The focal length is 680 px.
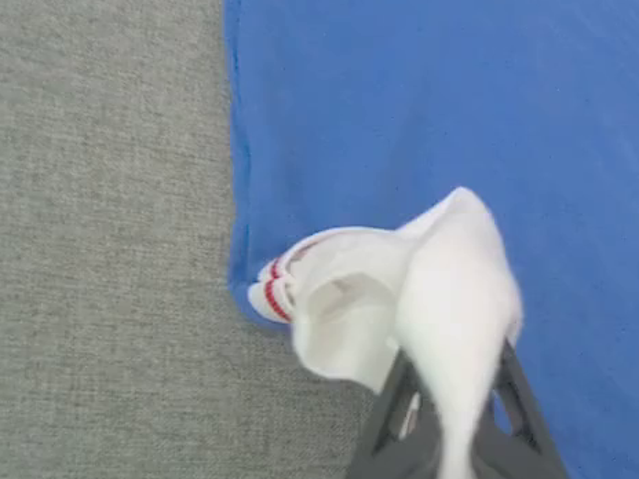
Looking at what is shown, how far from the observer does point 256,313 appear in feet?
0.635

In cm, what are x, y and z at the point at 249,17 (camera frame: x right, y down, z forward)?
(-2.2, -7.2, 23.4)

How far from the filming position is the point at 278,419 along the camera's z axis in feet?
0.621

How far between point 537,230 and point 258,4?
122mm

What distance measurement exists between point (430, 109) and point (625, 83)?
4.33 inches

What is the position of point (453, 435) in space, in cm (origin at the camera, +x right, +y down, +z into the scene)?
(1.5, 2.3, 7.9)

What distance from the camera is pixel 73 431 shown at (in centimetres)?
17.5

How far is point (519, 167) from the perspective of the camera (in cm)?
24.4

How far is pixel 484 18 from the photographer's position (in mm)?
275

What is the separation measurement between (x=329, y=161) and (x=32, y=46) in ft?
0.283

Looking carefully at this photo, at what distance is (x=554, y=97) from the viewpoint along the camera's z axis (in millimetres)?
268

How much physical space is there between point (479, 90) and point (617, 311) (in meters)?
0.098

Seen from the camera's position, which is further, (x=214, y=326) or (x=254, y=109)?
(x=254, y=109)

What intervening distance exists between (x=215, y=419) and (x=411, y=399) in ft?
0.347

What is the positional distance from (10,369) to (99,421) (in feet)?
0.076

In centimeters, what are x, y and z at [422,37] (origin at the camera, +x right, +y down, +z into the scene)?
(3.8, -7.6, 25.8)

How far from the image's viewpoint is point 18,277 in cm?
18.3

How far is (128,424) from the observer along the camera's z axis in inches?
7.03

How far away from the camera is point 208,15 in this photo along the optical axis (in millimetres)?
234
